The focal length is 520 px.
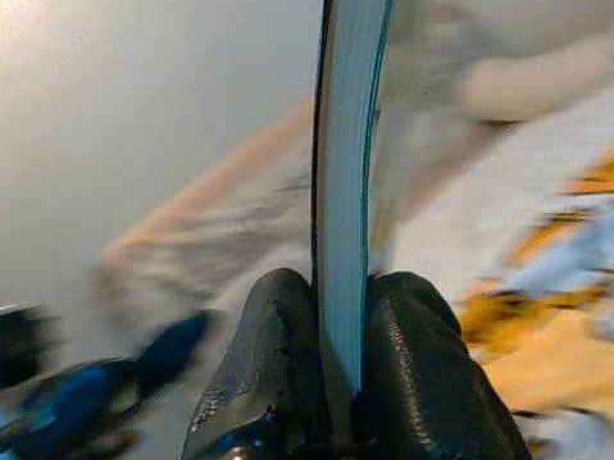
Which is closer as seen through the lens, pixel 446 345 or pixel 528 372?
pixel 446 345

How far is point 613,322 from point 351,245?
0.439m

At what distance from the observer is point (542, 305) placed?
0.531m

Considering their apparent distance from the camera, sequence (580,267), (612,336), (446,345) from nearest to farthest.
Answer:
(446,345) → (612,336) → (580,267)

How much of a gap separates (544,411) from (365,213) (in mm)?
388

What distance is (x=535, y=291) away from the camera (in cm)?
56.3

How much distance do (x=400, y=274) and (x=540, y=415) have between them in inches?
14.79

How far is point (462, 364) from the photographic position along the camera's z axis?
68 millimetres

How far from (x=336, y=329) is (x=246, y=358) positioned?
1.6 cm

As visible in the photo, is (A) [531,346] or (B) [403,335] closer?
(B) [403,335]

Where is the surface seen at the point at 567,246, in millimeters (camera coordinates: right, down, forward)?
(295, 20, 600)

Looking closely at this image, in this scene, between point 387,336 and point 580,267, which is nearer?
point 387,336

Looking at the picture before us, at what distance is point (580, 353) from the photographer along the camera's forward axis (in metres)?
0.428

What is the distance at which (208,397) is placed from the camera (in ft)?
0.212

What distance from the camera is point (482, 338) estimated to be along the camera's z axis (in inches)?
21.89

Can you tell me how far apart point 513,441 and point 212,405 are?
0.118 feet

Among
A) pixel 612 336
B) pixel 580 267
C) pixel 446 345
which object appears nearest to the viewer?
pixel 446 345

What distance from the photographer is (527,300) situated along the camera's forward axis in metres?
0.561

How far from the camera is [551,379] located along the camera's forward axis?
42.1 centimetres

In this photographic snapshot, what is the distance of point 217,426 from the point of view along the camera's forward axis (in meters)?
0.060

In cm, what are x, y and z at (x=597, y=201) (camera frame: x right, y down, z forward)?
(36.3, -3.4, 66.4)

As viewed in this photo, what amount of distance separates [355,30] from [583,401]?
0.394 metres

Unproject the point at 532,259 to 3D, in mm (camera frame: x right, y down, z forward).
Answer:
(270, 36, 632)
